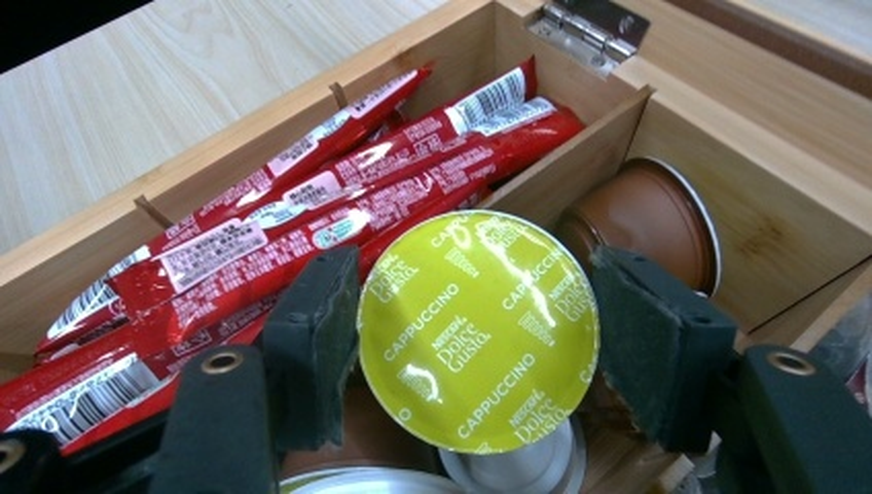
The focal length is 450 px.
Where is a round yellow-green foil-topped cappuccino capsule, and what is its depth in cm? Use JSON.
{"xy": [480, 322], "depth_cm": 8.3}
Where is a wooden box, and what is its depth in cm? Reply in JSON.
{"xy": [706, 106], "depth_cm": 12.6}
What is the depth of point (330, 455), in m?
0.11
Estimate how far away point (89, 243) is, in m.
0.13
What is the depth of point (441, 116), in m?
0.15
